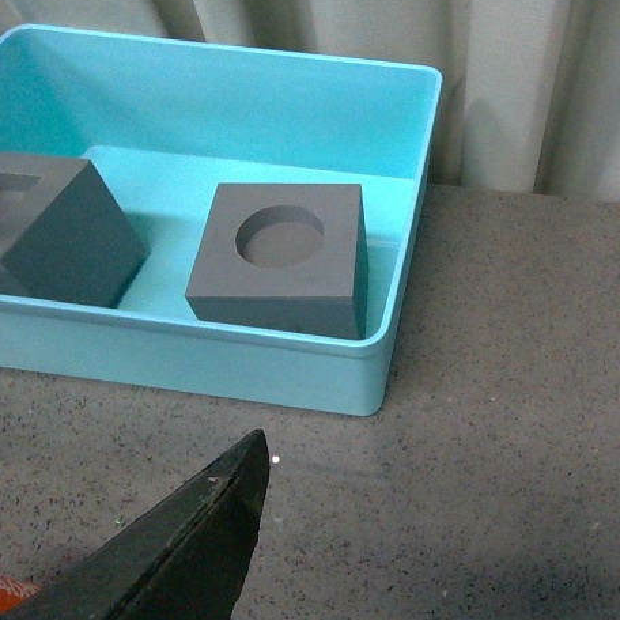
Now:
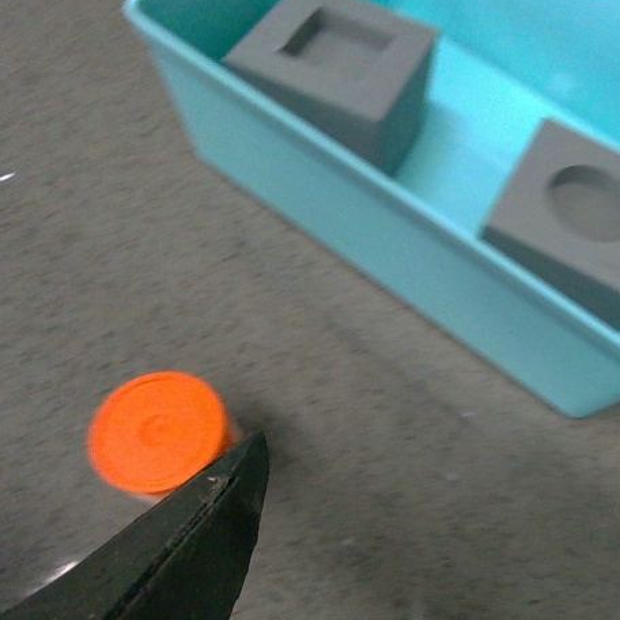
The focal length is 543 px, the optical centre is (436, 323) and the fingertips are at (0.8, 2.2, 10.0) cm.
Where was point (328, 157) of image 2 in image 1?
[8, 311]
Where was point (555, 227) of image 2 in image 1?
[251, 272]
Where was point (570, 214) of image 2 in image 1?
[270, 253]
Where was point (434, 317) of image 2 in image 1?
[212, 393]
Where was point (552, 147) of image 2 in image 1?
[232, 206]
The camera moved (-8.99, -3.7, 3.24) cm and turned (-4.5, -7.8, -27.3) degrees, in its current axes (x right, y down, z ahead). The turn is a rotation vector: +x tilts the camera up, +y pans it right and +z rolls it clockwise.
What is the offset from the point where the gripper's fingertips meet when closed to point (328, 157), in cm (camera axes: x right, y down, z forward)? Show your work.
Same point in image 1: (8, 311)
Lens distortion: small
Corrected for the turn = (8, 311) rotated by (4.5, 7.8, 27.3) degrees = (166, 107)
Parallax in x = 166 - 328 = -162 px
Pixels from centre = 166 - 436 = -270 px
Depth = (focal length * move right - pixels from centre * move ahead) / parallax = (543 * (-8.99) - (-270) * 3.24) / (-162) = (-4881.57 - (-874.8)) / (-162) = -4006.77 / (-162) = 24.7 cm
Right of the camera = (x - centre x) * depth / focal length = (328 - 436) * 24.7 / 543 = -4.9 cm
Down from the camera = (y - centre y) * depth / focal length = (157 - 323) * 24.7 / 543 = -7.6 cm
Offset = (right, down, depth) - fingertips = (-4.9, -7.6, 24.7) - (0.8, 2.2, 10.0) = (-5.7, -9.8, 14.7) cm
If I closed now, would that point be between the fingertips? no
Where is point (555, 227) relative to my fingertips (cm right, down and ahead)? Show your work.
Same point in image 1: (251, 272)
Lens distortion: small
Corrected for the turn = (251, 272) rotated by (4.5, 7.8, 27.3) degrees = (378, 171)
Parallax in x = 378 - 555 = -177 px
Pixels from centre = 378 - 436 = -58 px
Depth = (focal length * move right - pixels from centre * move ahead) / parallax = (543 * (-8.99) - (-58) * 3.24) / (-177) = (-4881.57 - (-187.92)) / (-177) = -4693.65 / (-177) = 26.5 cm
Right of the camera = (x - centre x) * depth / focal length = (555 - 436) * 26.5 / 543 = 5.8 cm
Down from the camera = (y - centre y) * depth / focal length = (227 - 323) * 26.5 / 543 = -4.7 cm
Offset = (right, down, depth) - fingertips = (5.8, -4.7, 26.5) - (0.8, 2.2, 10.0) = (5.0, -6.9, 16.5) cm
If I closed now, would that point be between the fingertips? no
